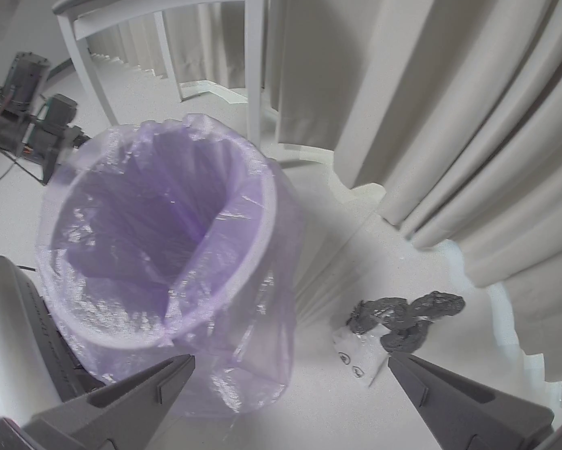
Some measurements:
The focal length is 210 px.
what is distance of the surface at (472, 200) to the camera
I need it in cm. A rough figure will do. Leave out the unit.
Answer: 27
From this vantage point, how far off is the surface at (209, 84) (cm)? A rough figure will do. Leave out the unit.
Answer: 75
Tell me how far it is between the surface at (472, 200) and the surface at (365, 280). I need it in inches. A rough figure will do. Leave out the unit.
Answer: 10
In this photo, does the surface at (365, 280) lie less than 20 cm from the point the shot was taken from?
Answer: No.
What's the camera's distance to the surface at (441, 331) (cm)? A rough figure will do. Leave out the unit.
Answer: 33
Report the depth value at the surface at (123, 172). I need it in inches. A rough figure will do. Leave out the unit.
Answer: 8
